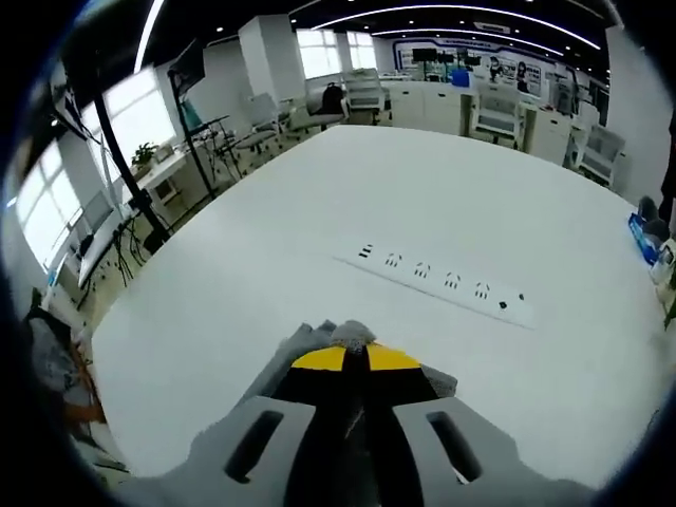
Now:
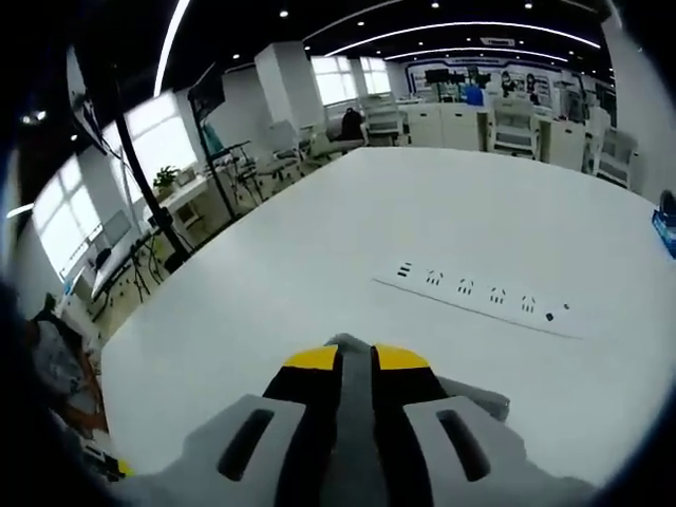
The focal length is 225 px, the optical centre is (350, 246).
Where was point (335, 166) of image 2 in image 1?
[312, 145]
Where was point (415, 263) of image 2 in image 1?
[377, 245]
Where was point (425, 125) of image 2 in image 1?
[407, 102]
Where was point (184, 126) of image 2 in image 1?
[163, 100]
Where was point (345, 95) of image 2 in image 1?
[329, 69]
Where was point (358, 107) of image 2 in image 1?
[340, 81]
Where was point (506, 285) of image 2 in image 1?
[462, 271]
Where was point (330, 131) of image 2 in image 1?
[310, 105]
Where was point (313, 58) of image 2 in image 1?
[298, 31]
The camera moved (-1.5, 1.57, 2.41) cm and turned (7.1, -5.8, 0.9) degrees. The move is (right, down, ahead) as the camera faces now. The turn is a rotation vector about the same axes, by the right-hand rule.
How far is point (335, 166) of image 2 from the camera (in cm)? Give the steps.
In image 1: (312, 145)
Lens distortion: too large to triangulate
Depth ~ 74.5 cm
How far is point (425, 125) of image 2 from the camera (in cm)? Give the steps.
In image 1: (407, 102)
Lens distortion: too large to triangulate
Depth ~ 208.6 cm
